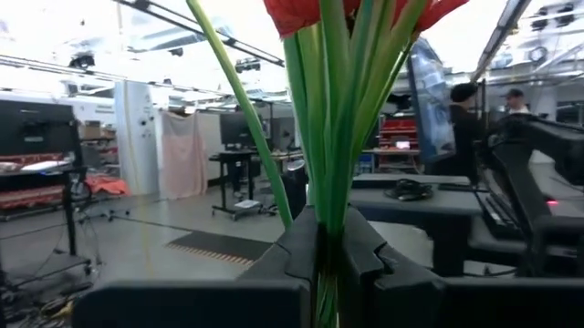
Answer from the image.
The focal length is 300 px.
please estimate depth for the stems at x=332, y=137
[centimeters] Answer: The depth is 8.9 centimeters.
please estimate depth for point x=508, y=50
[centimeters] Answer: The depth is 400.7 centimeters.
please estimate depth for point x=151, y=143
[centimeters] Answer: The depth is 497.4 centimeters.
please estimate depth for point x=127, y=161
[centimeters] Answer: The depth is 471.0 centimeters.
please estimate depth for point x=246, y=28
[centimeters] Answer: The depth is 418.5 centimeters.
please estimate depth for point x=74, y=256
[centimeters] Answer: The depth is 276.8 centimeters.
